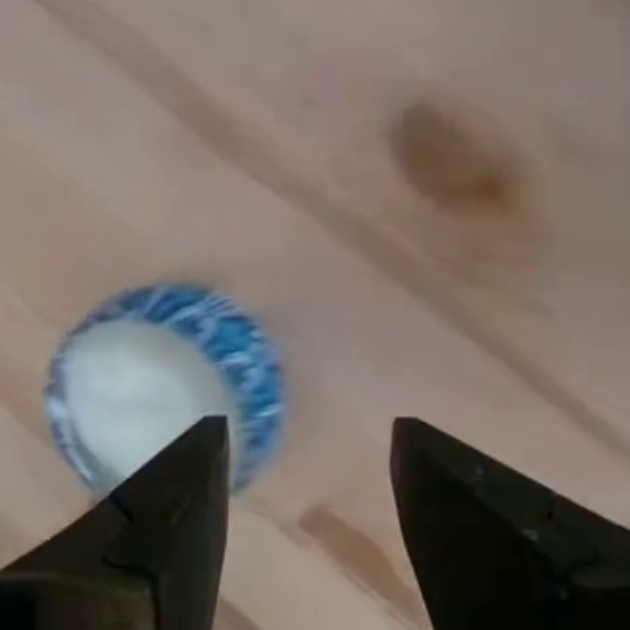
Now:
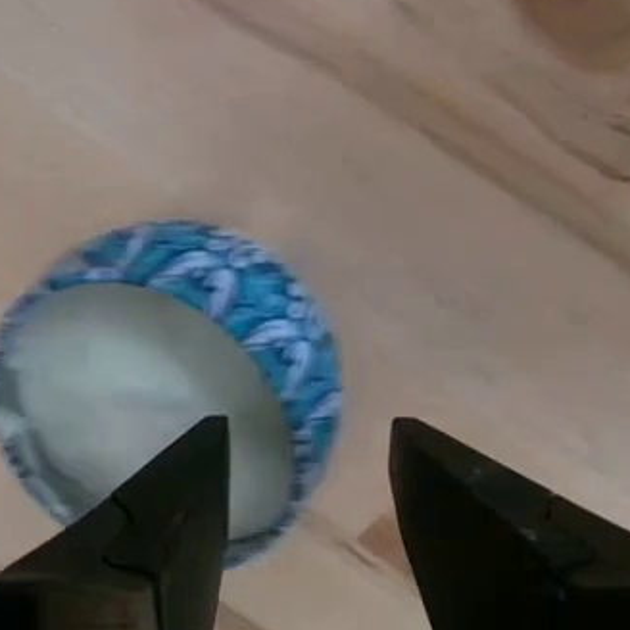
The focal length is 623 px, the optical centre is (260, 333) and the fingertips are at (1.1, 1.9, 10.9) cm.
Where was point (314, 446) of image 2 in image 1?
[259, 434]
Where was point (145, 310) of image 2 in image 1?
[157, 341]
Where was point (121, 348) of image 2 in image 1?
[139, 366]
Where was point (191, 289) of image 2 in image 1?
[187, 329]
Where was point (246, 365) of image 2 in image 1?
[214, 380]
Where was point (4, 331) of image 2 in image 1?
[63, 347]
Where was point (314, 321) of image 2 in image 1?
[264, 354]
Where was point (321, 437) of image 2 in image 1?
[265, 430]
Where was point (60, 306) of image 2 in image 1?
[102, 333]
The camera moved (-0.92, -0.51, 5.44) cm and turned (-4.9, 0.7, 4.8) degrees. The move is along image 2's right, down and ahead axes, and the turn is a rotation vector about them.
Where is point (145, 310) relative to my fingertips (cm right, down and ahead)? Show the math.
In image 1: (157, 341)
Lens distortion: small
Without the rotation = (157, 341) rotated by (4.9, -0.7, -4.8) degrees = (148, 297)
Disparity in y = 297 − 310 = -13 px
Pixels from centre = 297 − 333 = -36 px
Depth = (focal length × move down − pixels from centre × move ahead) ÷ disparity = (623 × (-0.51) − (-36) × 5.44) ÷ (-13) = (-317.73 − (-195.84)) ÷ (-13) = -121.89 ÷ (-13) = 9.4 cm
Right of the camera = (x − centre x) × depth ÷ focal length = (145 − 260) × 9.4 ÷ 623 = -1.7 cm
Down from the camera = (y − centre y) × depth ÷ focal length = (310 − 333) × 9.4 ÷ 623 = -0.3 cm
From the fingertips = (right, down, depth) − fingertips = (-1.7, -0.3, 9.4) − (1.1, 1.9, 10.9) = (-2.8, -2.2, -1.5) cm
Between the fingers? no
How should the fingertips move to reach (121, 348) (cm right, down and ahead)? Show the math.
In image 1: (139, 366)
Lens distortion: small
Without the rotation = (139, 366) rotated by (4.9, -0.7, -4.8) degrees = (132, 323)
Disparity in y = 323 − 348 = -25 px
Pixels from centre = 323 − 333 = -10 px
Depth = (focal length × move down − pixels from centre × move ahead) ÷ disparity = (623 × (-0.51) − (-10) × 5.44) ÷ (-25) = (-317.73 − (-54.4)) ÷ (-25) = -263.33 ÷ (-25) = 10.5 cm
Right of the camera = (x − centre x) × depth ÷ focal length = (121 − 260) × 10.5 ÷ 623 = -2.3 cm
Down from the camera = (y − centre y) × depth ÷ focal length = (348 − 333) × 10.5 ÷ 623 = 0.3 cm
From the fingertips = (right, down, depth) − fingertips = (-2.3, 0.3, 10.5) − (1.1, 1.9, 10.9) = (-3.4, -1.6, -0.4) cm
Between the fingers? maybe
